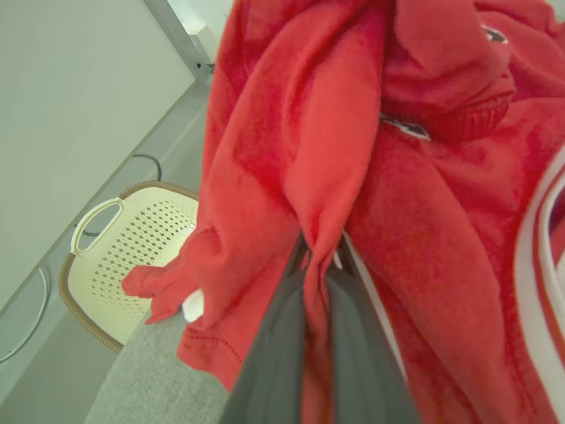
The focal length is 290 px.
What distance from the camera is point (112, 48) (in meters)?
0.627

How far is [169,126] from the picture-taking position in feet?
2.795

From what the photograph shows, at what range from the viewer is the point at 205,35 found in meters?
0.705

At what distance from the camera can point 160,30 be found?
0.677 metres

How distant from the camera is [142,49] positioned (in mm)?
670

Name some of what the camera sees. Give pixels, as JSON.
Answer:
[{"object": "shirt", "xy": [440, 235]}]

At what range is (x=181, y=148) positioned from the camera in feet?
2.634

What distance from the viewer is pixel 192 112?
34.28 inches
